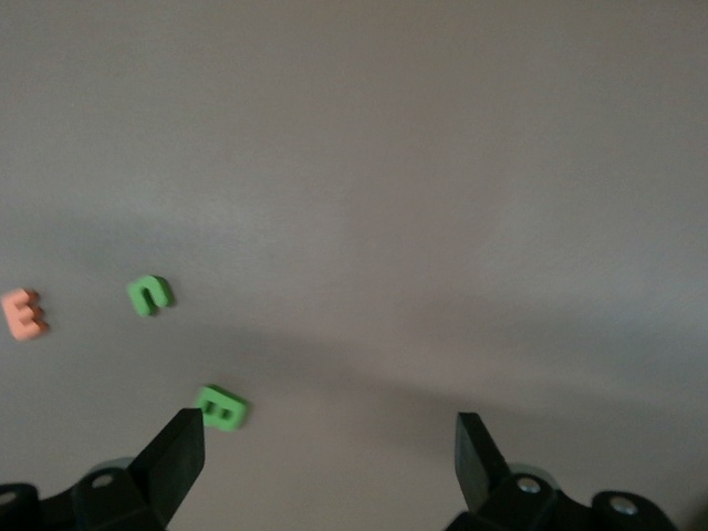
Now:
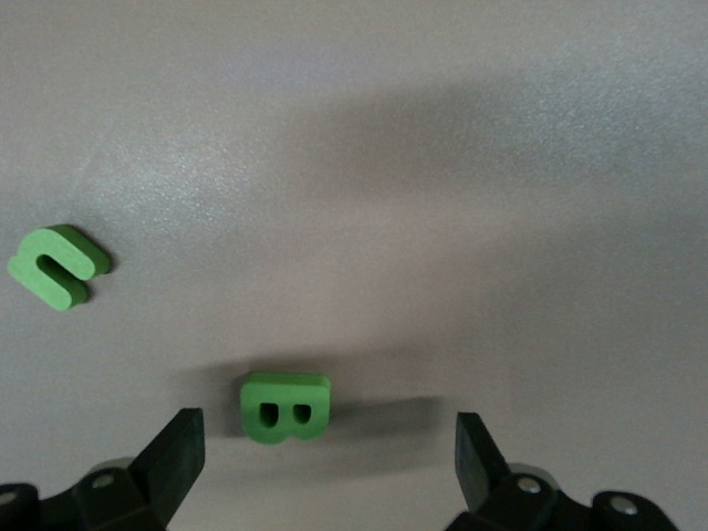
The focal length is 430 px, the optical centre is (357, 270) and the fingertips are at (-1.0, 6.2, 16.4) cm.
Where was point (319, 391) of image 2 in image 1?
[238, 404]
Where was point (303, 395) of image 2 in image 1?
[230, 404]
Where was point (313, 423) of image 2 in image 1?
[233, 422]
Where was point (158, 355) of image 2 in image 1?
[172, 355]
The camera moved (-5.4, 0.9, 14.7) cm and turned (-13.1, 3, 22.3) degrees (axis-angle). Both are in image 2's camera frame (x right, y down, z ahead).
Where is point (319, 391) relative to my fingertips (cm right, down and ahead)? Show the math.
In image 1: (238, 404)
Lens distortion: small
Corrected for the turn = (238, 404) rotated by (13.1, -3, -22.3) degrees = (260, 342)
Disparity in x = 260 - 319 = -59 px
Pixels from centre = 260 - 357 = -97 px
Depth = (focal length × move right - pixels from centre × move ahead) / disparity = (430 × (-5.4) - (-97) × 14.7) / (-59) = (-2322 - (-1425.9)) / (-59) = -896.1 / (-59) = 15.2 cm
Right of the camera = (x - centre x) × depth / focal length = (319 - 357) × 15.2 / 430 = -1.3 cm
Down from the camera = (y - centre y) × depth / focal length = (391 - 270) × 15.2 / 430 = 4.3 cm
Offset = (right, down, depth) - fingertips = (-1.3, 4.3, 15.2) - (-1.0, 6.2, 16.4) = (-0.3, -1.9, -1.2) cm
Is that point where the fingertips would close? no
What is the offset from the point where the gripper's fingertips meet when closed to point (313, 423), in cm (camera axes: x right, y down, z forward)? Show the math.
In image 1: (233, 422)
Lens distortion: small
Corrected for the turn = (233, 422) rotated by (13.1, -3, -22.3) degrees = (263, 359)
Disparity in y = 359 - 423 = -64 px
Pixels from centre = 359 - 270 = 89 px
Depth = (focal length × move down - pixels from centre × move ahead) / disparity = (430 × 0.9 - 89 × 14.7) / (-64) = (387 - 1308.3) / (-64) = -921.3 / (-64) = 14.4 cm
Right of the camera = (x - centre x) × depth / focal length = (313 - 357) × 14.4 / 430 = -1.5 cm
Down from the camera = (y - centre y) × depth / focal length = (423 - 270) × 14.4 / 430 = 5.1 cm
Offset = (right, down, depth) - fingertips = (-1.5, 5.1, 14.4) - (-1.0, 6.2, 16.4) = (-0.5, -1.1, -2.0) cm
Is that point where the fingertips would close? maybe
